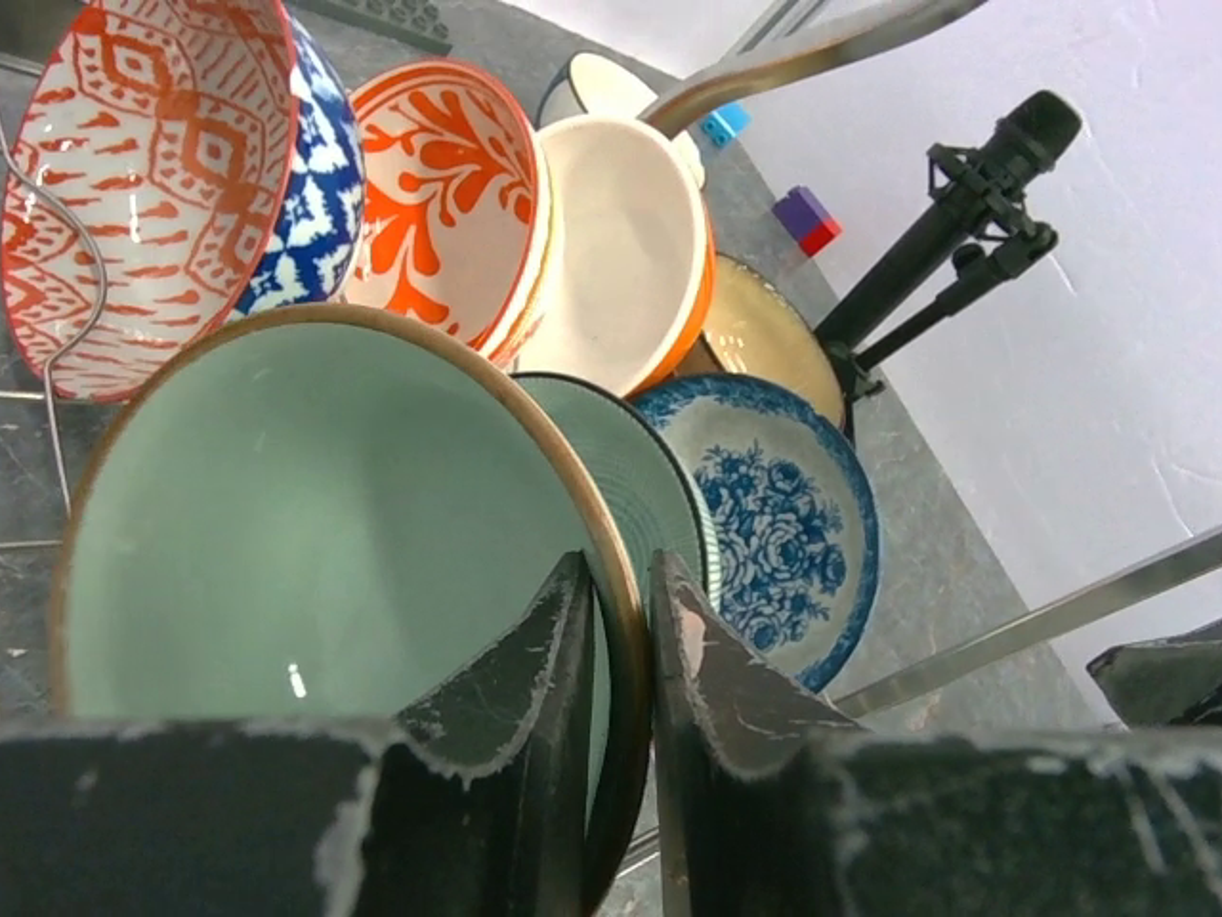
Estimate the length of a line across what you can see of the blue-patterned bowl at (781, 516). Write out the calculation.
True span ≈ 10.7 cm
Edge pixels: (722, 373), (840, 670)
Apparent span = √((840 - 722)² + (670 - 373)²) = 320 px
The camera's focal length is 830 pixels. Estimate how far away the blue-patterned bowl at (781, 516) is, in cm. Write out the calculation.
Distance = focal length × true span / apparent span = 830 × 10.7 / 320 = 27.8 cm
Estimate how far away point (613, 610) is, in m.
0.11
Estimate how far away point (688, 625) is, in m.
0.10
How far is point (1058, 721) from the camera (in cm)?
63.6
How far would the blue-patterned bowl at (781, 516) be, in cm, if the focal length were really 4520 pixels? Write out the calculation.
Distance = focal length × true span / apparent span = 4520 × 10.7 / 320 = 151.1 cm
